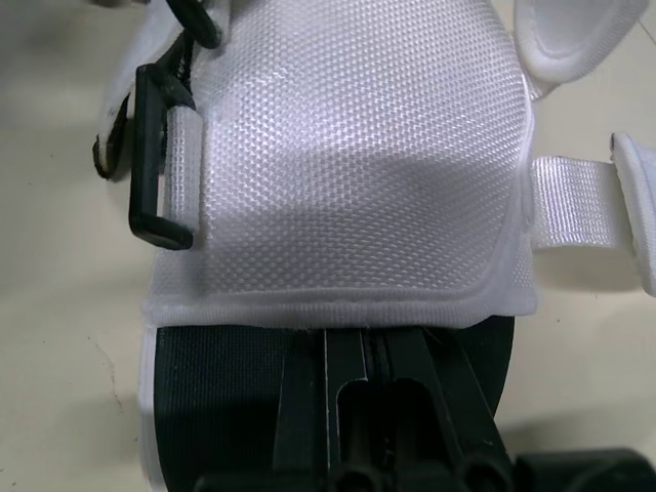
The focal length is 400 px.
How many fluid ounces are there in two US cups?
There are 16 US fluid ounces in two US cups.
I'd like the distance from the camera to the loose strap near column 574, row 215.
Roughly 10.5 centimeters.
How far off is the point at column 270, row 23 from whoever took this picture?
Roughly 7.8 centimeters.
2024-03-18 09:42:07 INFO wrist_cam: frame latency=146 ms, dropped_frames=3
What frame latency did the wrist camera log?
The wrist camera logged a frame latency of 146 ms.
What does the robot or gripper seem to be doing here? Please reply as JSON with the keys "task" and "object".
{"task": "handling or approaching an item with straps", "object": "white woven fabric item with straps and a black buckle"}
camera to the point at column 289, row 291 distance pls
Roughly 7.0 centimeters.
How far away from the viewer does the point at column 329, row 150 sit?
Roughly 7.4 centimeters.
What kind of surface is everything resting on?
It is resting on a smooth, pale cream-coloured surface with a few small marks.
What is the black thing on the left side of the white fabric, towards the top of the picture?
A black plastic strap buckle
